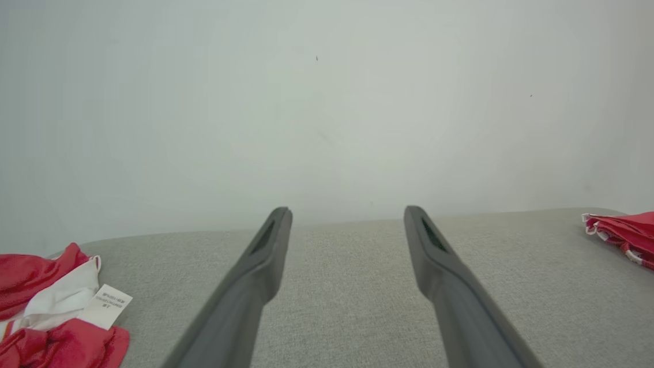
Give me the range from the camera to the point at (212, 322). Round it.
Roughly 6 centimeters.

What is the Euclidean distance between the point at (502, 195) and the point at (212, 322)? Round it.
Roughly 92 centimeters.

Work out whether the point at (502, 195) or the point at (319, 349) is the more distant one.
The point at (502, 195).

